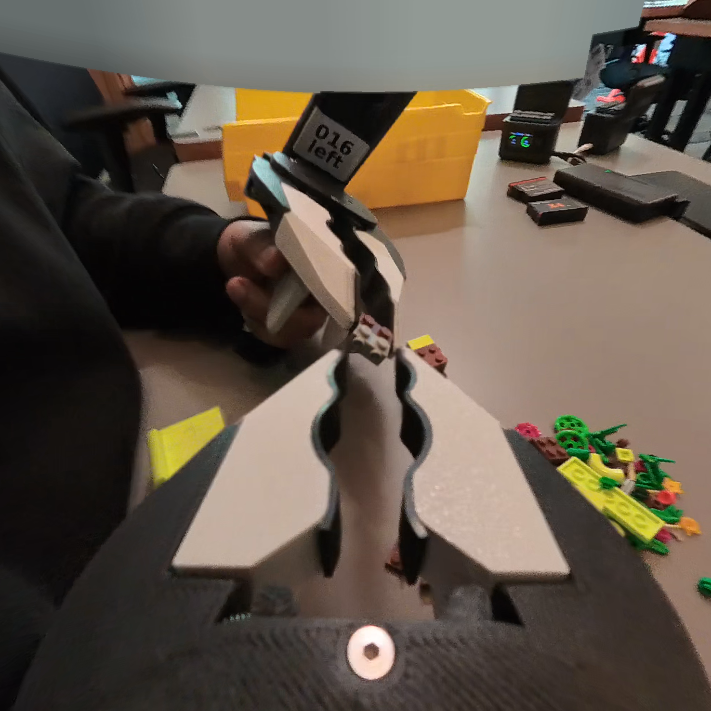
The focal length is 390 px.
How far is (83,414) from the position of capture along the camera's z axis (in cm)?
21.9

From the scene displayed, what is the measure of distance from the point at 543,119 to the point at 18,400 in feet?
2.144

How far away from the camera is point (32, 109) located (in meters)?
0.862

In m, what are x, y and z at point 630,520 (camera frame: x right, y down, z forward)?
(0.132, 0.079, 0.172)

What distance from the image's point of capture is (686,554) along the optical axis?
170mm

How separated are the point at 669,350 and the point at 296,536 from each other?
12.64 inches

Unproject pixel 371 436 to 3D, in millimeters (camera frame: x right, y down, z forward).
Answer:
(11, 51, 236)

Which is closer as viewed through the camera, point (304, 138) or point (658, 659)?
point (658, 659)

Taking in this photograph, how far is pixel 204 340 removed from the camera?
0.318 metres

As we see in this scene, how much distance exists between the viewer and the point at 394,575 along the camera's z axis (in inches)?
6.87

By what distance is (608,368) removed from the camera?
265 mm

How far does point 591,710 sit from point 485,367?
246 millimetres

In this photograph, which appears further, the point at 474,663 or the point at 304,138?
the point at 304,138

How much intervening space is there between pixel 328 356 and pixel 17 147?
0.281 m

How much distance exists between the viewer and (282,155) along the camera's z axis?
0.245m

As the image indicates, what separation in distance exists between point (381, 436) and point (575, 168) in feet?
1.534

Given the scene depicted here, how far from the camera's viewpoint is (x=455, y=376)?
27.0cm

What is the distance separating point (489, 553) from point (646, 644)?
0.023 m

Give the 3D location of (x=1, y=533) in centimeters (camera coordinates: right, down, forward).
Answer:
(-14.4, 7.4, 16.2)

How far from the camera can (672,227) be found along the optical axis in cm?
41.5
